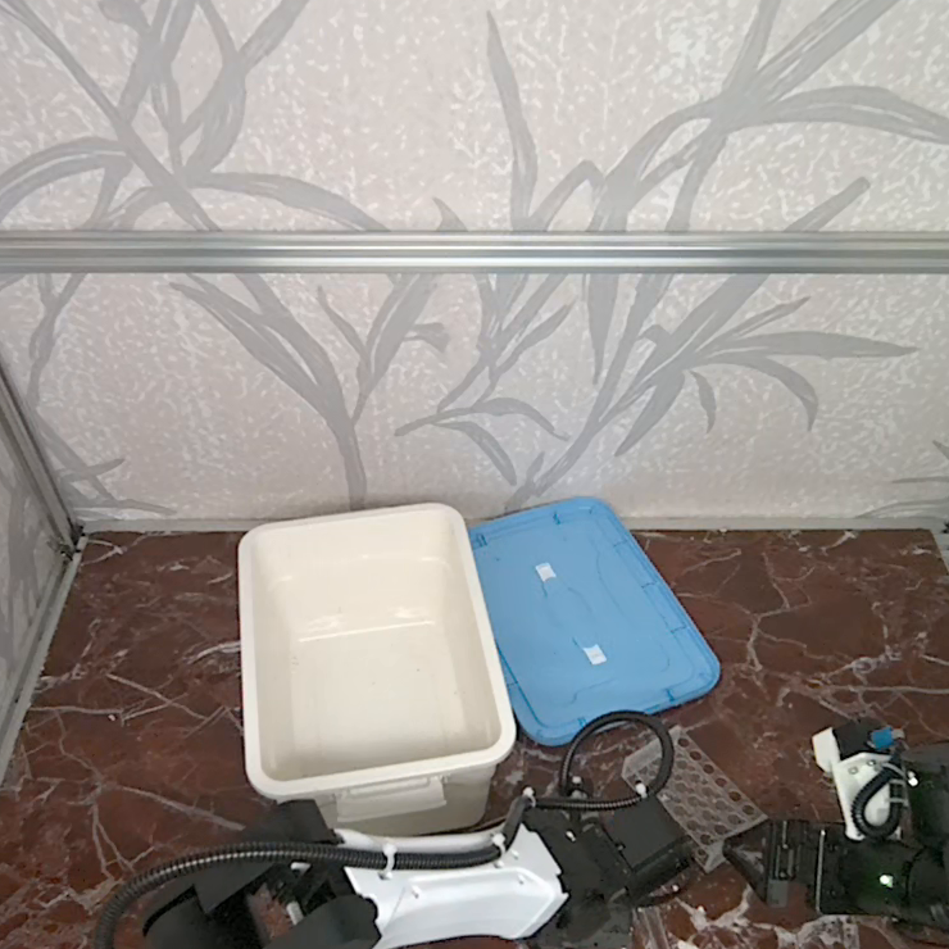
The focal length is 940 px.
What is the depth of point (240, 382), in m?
1.11
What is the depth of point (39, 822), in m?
0.97
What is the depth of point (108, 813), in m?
0.98
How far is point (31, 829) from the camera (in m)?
0.97
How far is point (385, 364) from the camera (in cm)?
110.0
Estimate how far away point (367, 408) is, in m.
1.15
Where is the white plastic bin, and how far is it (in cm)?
(376, 697), 106.6 cm
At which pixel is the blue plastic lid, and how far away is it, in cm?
(590, 632), 112.0 cm
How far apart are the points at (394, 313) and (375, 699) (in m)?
0.43
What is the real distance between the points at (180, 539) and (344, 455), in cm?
25.3
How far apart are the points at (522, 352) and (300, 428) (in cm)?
29.2
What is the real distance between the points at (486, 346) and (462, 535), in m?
0.24
